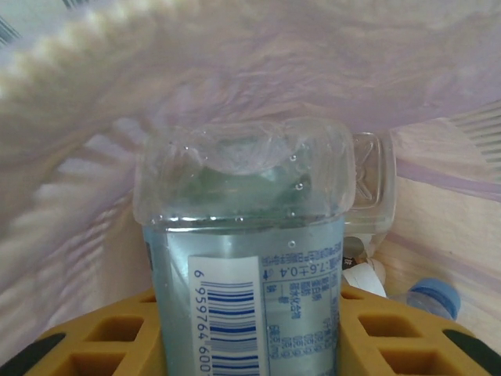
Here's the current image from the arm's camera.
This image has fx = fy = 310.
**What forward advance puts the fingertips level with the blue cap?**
9.2 cm.

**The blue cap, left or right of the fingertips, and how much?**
Right 13.0 cm.

